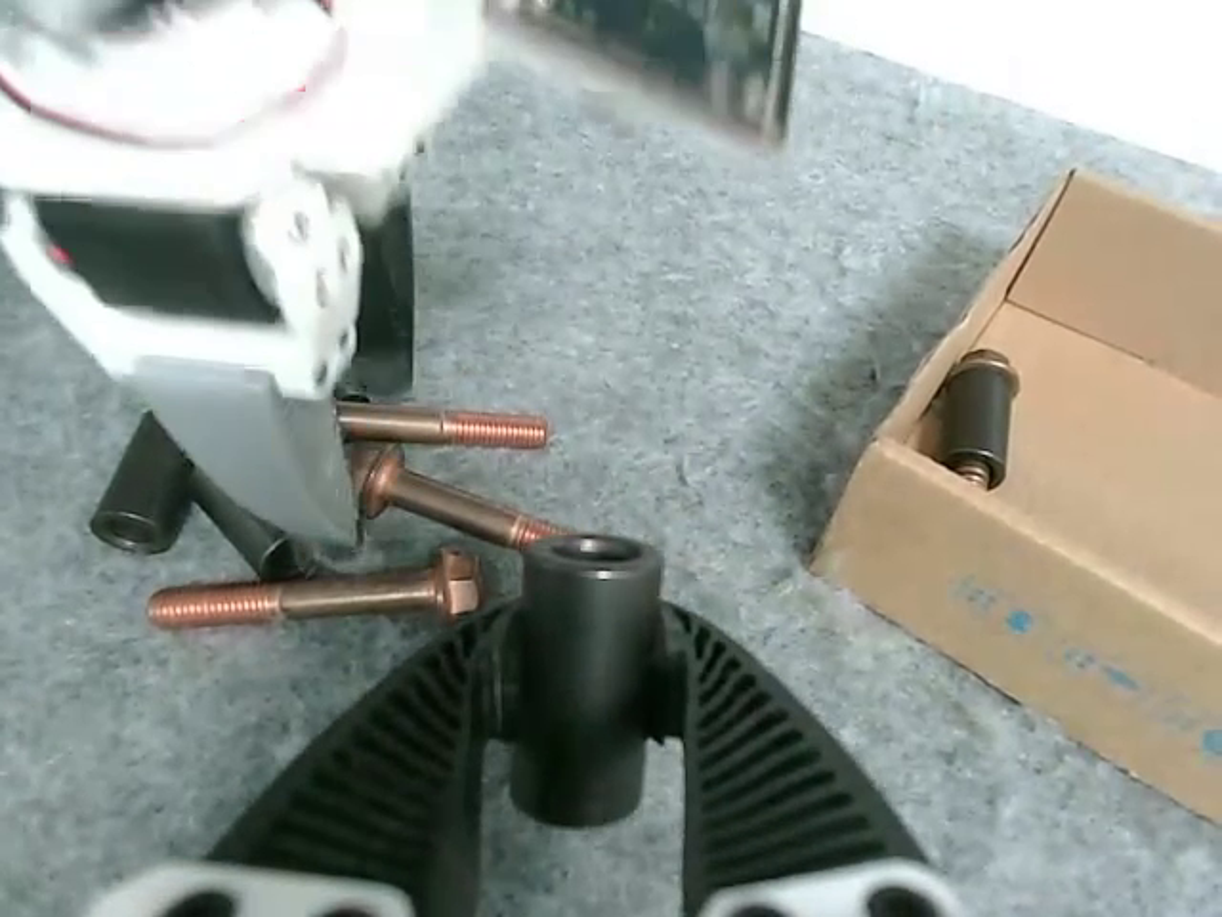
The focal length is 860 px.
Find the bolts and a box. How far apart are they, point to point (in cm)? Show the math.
Bolts: pixel (316, 598), depth ~ 19.3 cm
Box: pixel (1070, 575), depth ~ 16.9 cm
Gap in the image plane ~ 15.7 cm
Depth gap = 19.3 - 16.9 = 2.4 cm
Distance = sqrt(gap in the image plane**2 + depth gap**2) = sqrt(15.7**2 + 2.4**2) = 15.9 cm
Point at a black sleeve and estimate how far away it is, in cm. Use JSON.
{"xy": [583, 709], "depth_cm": 11.7}
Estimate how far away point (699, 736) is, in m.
0.10
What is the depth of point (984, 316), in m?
0.26
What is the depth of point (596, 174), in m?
0.33
